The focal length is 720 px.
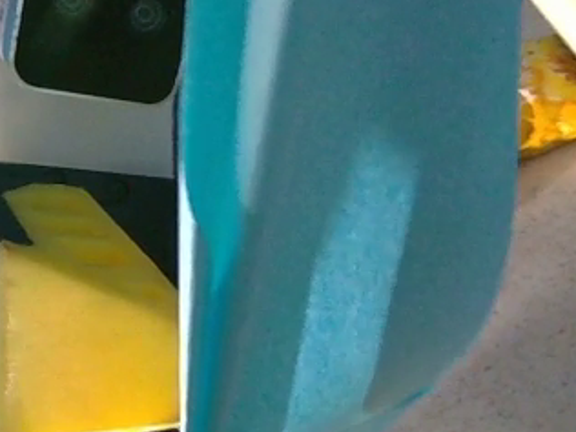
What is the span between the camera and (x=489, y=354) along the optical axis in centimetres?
47.8

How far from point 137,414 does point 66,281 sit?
2.3 cm

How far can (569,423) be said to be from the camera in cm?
40.4

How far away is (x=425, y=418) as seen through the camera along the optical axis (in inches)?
18.73

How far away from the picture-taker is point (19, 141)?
0.162 meters

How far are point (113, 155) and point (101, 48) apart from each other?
0.026 meters

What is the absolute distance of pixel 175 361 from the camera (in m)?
0.103

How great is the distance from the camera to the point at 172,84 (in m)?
0.179

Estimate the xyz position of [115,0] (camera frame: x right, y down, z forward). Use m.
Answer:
(-0.040, -0.049, 0.167)

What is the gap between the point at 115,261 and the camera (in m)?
0.117

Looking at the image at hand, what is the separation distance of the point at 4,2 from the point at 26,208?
2.20 inches

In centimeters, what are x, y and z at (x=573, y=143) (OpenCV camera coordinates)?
(20.3, -5.0, 56.2)

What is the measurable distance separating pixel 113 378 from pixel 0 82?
0.089m

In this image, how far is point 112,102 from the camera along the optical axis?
17.3 cm

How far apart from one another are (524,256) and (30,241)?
0.452m

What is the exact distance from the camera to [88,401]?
102 mm

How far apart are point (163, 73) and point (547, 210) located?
0.414 meters

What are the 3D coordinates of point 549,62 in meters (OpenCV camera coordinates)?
(0.186, -0.108, 0.568)
